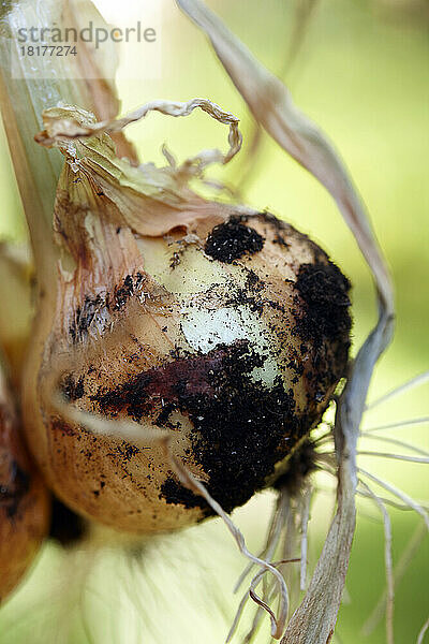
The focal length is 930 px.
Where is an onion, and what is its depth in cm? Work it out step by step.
Location: (175, 339)
Endpoints: (82, 111), (204, 516)
Size in pixels = √((204 − 82)² + (516 − 111)²) = 423 px
True size ≈ 9.0 cm
Depth = focal length × true size / size in pixels = 930 × 9.0 / 423 = 19.8 cm
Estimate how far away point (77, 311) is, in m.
0.205
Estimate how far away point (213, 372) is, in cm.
19.0
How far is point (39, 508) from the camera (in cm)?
23.6
